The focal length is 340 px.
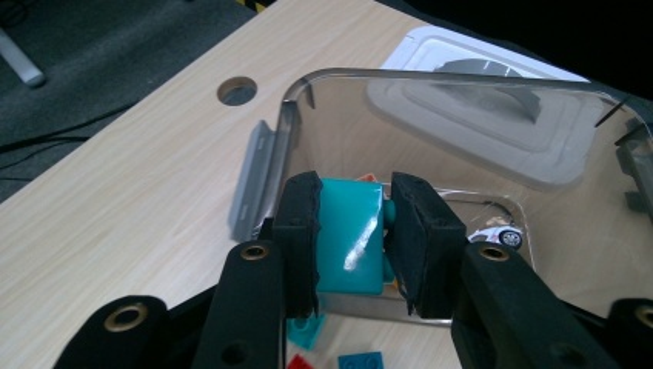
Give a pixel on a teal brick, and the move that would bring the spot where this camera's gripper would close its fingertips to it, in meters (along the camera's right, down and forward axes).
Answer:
(350, 237), offset (-0.003, 0.008, -0.016)

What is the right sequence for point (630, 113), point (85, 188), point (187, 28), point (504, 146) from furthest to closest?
1. point (187, 28)
2. point (85, 188)
3. point (504, 146)
4. point (630, 113)

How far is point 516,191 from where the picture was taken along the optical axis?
32.9 cm

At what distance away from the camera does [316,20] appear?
47.0 cm

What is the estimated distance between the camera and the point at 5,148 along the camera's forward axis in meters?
1.169

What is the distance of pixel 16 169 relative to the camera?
112.3 centimetres

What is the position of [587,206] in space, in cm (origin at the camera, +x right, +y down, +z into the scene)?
(25.0, 2.1, 31.7)

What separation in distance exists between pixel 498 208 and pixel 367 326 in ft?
0.548

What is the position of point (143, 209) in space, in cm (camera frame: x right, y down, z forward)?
(-18.2, 2.5, 33.2)

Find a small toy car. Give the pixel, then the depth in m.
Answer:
(498, 231), 0.265 m

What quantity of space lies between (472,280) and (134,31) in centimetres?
179.3

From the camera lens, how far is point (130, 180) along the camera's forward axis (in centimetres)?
35.0

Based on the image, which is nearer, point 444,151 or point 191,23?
point 444,151

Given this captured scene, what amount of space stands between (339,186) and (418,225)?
1.33 inches

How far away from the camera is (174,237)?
0.317 meters

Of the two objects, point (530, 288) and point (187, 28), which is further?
point (187, 28)

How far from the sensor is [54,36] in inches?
57.76

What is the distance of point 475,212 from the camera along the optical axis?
31.6 centimetres

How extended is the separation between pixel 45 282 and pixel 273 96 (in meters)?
0.291
